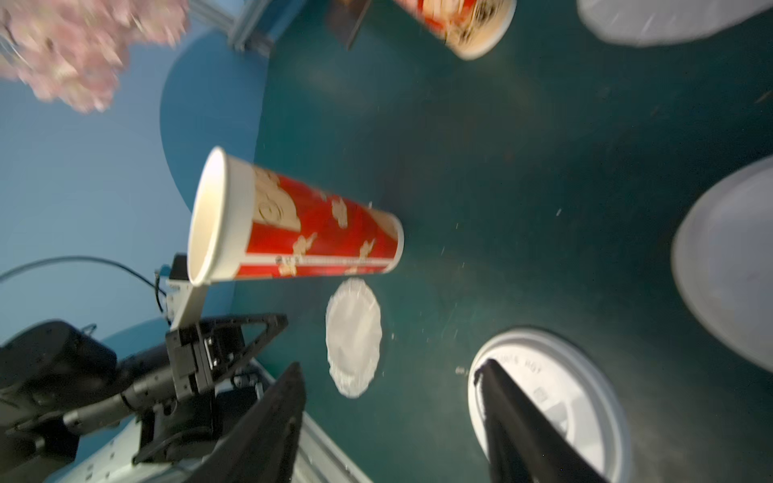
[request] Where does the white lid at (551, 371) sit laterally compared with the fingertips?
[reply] right by 3.9 inches
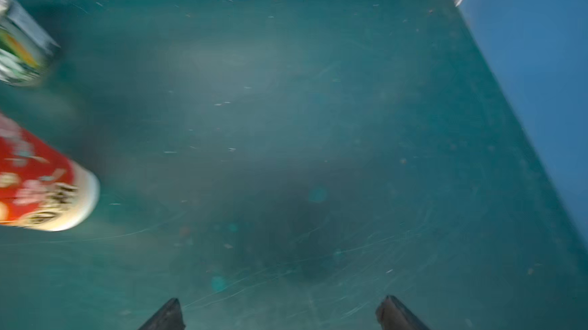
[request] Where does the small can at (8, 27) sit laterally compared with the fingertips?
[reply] left by 11.1 inches
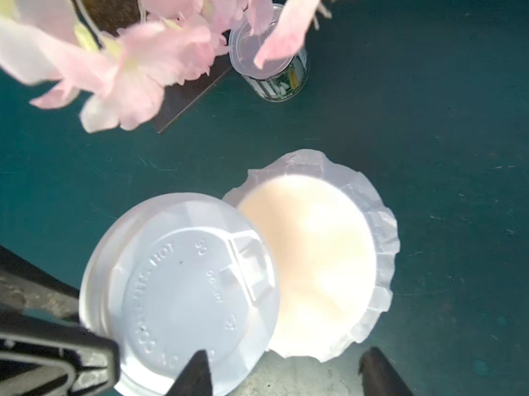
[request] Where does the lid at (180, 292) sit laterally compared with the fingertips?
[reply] left by 1.6 inches
